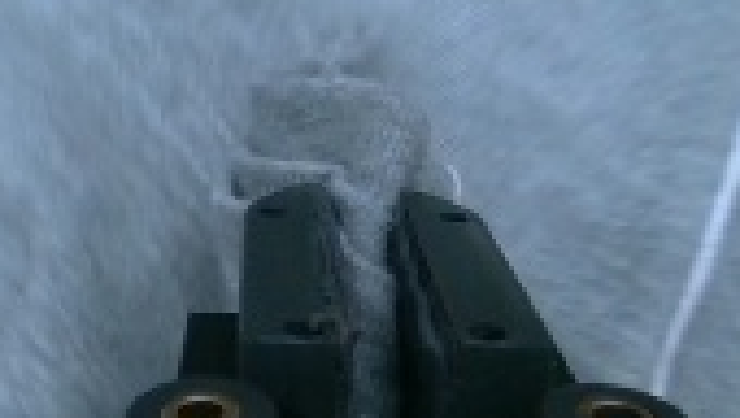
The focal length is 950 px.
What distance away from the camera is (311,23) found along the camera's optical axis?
0.176 m

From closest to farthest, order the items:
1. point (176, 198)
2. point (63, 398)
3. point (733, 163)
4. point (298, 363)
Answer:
1. point (298, 363)
2. point (63, 398)
3. point (176, 198)
4. point (733, 163)

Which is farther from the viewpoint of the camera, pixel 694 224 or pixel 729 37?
pixel 729 37

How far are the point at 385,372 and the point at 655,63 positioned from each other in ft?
0.365

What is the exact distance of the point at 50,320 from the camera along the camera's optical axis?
0.127 m

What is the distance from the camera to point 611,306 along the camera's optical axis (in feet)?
0.508

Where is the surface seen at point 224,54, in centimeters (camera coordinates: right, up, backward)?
(-2.6, 2.8, -16.9)

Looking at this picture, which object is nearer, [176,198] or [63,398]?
[63,398]

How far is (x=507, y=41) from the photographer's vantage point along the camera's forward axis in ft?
0.605

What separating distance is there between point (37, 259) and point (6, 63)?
0.150 ft

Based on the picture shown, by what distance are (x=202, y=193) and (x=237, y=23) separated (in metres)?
0.044

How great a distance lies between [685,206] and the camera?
0.544ft

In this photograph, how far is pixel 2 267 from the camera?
13.3 cm

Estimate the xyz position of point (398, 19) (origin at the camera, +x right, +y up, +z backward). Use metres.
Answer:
(0.005, 0.036, -0.182)

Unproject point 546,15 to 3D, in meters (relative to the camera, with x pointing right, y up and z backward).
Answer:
(0.034, 0.038, -0.189)

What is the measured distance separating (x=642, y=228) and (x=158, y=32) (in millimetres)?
91

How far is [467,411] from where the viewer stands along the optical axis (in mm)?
78

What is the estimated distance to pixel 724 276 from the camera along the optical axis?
0.533 ft

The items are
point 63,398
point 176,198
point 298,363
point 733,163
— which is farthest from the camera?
point 733,163

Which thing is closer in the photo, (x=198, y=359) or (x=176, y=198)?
(x=198, y=359)

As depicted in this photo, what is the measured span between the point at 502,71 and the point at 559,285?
45 millimetres

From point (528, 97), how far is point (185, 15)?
6.5cm

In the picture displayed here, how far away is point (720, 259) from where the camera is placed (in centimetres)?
16.3
